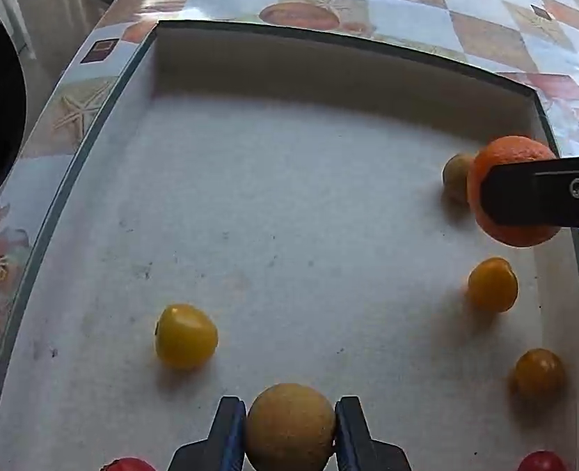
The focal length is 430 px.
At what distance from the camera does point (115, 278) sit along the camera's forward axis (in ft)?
0.54

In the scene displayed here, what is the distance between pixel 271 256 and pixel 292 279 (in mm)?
13

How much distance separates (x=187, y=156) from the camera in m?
0.20

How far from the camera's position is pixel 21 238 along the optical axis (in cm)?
17.5

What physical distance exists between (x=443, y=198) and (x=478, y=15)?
220 millimetres

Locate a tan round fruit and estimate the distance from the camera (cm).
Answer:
[289, 433], 9.7 cm

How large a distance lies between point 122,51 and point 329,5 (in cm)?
14.8

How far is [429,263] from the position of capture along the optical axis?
176 millimetres

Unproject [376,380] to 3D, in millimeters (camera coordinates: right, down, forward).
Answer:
(32, 53, 149)

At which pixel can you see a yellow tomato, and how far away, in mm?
(186, 335), 136 mm

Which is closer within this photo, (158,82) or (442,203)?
(442,203)

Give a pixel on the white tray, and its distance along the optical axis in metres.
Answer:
[216,171], 0.194 metres

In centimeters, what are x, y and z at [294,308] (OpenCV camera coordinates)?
(0.2, 2.8, 16.2)

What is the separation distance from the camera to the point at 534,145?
12.6cm

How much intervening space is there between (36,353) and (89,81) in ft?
0.56

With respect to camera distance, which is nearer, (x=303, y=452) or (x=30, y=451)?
(x=303, y=452)

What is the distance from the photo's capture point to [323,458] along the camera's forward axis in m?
0.10

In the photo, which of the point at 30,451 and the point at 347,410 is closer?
the point at 347,410

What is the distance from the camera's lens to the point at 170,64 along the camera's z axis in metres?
0.22

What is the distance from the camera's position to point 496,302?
0.15m
